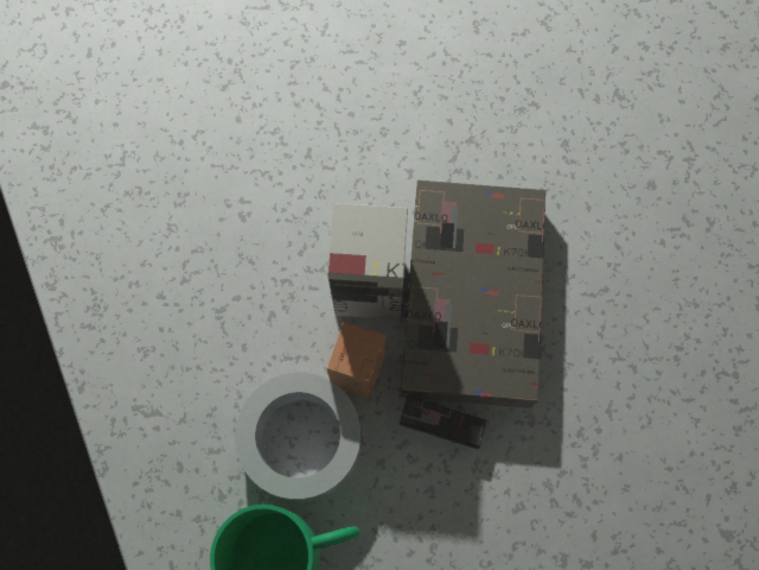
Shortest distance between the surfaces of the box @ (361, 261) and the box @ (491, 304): 0.6 centimetres
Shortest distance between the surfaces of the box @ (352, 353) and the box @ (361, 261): 2.6 centimetres
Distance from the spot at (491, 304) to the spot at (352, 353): 14.6 centimetres
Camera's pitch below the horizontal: 74°
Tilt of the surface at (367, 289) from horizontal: 90°
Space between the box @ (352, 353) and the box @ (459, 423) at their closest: 3.3 centimetres
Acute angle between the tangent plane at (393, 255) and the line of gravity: 90°
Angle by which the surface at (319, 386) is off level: 0°
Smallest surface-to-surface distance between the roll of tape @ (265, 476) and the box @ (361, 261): 6.8 centimetres
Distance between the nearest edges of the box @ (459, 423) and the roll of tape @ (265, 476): 3.6 centimetres
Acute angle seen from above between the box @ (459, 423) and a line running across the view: 17°
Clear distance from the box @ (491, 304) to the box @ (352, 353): 1.8 centimetres
